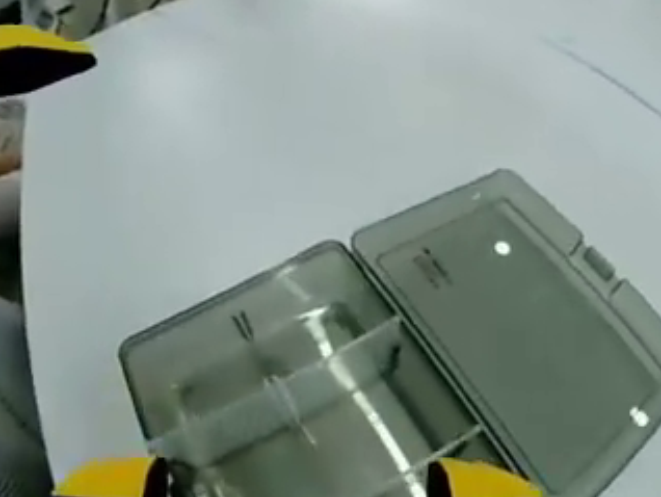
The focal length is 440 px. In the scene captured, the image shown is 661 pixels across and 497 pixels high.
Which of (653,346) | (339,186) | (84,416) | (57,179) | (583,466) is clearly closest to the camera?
(583,466)

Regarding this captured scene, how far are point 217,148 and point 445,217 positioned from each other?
0.194m

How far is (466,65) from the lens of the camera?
38.9cm

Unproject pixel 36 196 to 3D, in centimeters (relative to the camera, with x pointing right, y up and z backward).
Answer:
(-26.4, 5.0, -33.1)

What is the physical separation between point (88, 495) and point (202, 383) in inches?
5.56

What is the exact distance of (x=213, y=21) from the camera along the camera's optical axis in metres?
0.521

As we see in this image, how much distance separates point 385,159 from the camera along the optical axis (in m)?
0.309

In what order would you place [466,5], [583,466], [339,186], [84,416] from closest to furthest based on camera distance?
[583,466] → [84,416] → [339,186] → [466,5]

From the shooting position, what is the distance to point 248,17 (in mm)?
514

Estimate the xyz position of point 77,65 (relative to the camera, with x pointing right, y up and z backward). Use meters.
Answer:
(-0.099, 0.075, -0.144)

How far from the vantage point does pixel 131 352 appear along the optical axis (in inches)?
7.04

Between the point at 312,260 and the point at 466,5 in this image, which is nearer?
the point at 312,260

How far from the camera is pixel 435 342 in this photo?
0.189 m

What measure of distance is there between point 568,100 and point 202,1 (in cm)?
54.3

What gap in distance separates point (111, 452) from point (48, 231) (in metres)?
0.197

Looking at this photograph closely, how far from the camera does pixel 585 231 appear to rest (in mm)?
254

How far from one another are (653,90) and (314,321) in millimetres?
441

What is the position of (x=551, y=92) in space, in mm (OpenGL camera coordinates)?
(208, 146, -355)

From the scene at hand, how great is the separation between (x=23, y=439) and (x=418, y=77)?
1.386ft

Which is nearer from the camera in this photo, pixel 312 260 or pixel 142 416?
pixel 142 416

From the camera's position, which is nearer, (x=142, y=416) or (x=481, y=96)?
(x=142, y=416)

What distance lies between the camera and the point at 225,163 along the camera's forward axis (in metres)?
0.324

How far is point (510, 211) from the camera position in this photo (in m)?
0.234
